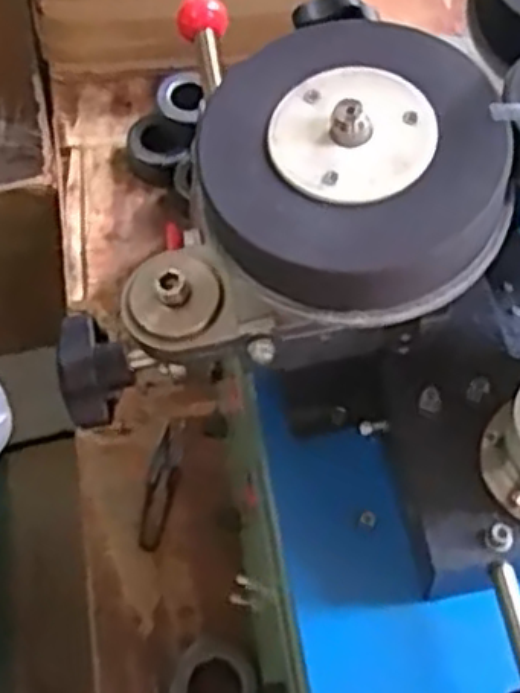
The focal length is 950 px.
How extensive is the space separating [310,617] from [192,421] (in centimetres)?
26.4

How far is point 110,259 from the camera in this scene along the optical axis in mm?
858

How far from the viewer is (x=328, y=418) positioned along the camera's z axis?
0.581 metres

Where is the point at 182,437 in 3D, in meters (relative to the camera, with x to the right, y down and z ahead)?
(-0.063, 0.072, 0.773)

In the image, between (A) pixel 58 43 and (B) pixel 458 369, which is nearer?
(B) pixel 458 369

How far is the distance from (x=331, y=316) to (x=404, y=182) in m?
0.064

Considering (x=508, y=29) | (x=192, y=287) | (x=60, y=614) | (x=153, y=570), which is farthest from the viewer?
(x=60, y=614)

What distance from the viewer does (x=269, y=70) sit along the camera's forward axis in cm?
41.5

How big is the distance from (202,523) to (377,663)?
0.241 metres

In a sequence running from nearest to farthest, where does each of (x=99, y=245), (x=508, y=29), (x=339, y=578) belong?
(x=508, y=29), (x=339, y=578), (x=99, y=245)

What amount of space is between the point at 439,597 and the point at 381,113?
0.274m

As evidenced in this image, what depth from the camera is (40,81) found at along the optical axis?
934 mm

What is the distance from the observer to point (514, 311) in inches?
22.26

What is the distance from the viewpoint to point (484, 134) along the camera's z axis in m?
0.387

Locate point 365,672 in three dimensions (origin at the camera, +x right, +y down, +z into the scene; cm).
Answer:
(5.6, 17.2, 53.1)

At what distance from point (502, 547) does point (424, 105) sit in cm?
21.8

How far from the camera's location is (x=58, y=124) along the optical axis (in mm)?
912

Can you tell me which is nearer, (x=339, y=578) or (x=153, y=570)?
(x=339, y=578)

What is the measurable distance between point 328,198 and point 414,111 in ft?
0.178

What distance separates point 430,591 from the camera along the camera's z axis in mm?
534

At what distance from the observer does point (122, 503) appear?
75.4cm

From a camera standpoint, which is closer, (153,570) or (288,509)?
(288,509)

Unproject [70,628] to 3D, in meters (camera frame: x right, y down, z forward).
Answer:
(-0.250, 0.369, 1.296)
